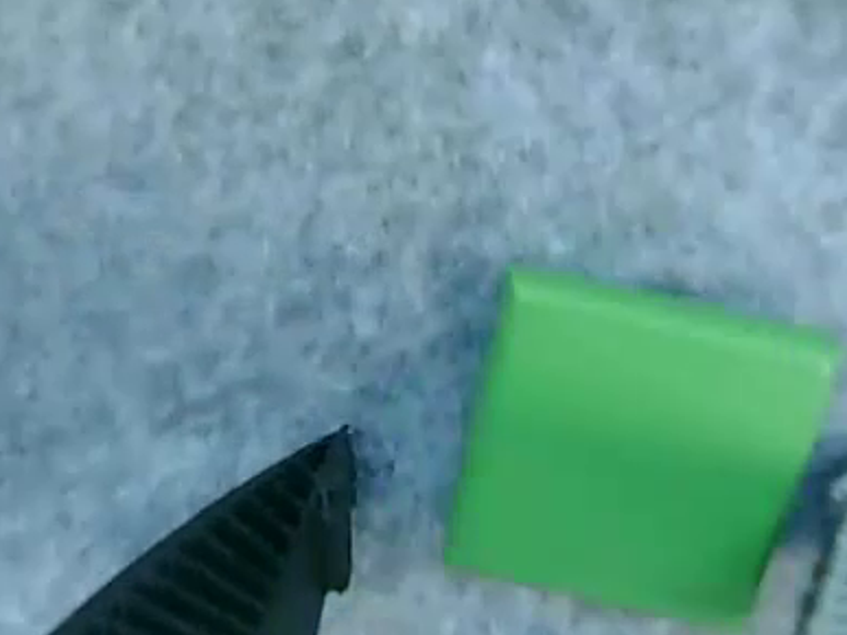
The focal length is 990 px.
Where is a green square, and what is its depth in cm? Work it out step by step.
Location: (644, 423)
Endpoints: (475, 411), (794, 487)
Apparent size = √((794 - 475)² + (487 - 411)²) = 328 px
Real size ≈ 3.5 cm
Depth = focal length × real size / apparent size = 990 × 3.5 / 328 = 10.6 cm
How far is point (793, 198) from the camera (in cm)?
10.5
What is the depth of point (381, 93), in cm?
10.4
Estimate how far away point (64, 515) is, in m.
0.124
